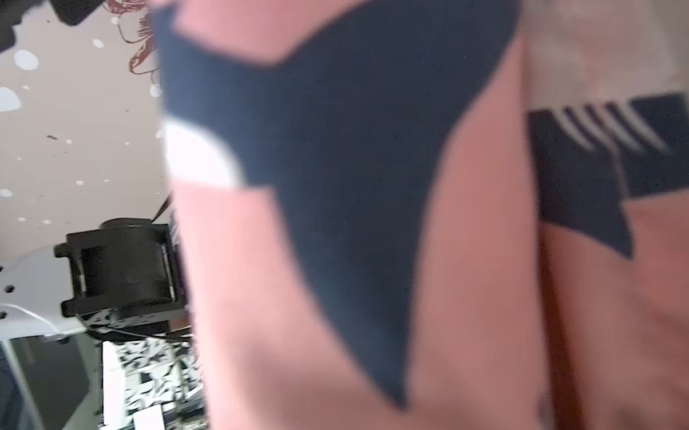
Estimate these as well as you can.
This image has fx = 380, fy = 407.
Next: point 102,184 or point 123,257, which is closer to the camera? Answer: point 123,257
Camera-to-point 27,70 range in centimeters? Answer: Approximately 53.9 cm.
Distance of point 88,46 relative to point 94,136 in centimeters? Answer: Straight line: 12.6 cm.
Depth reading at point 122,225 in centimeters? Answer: Looks like 37.2 cm.
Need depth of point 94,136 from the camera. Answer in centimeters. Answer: About 60.8 cm from the camera.
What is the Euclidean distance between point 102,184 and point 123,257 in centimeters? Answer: 36.1 cm
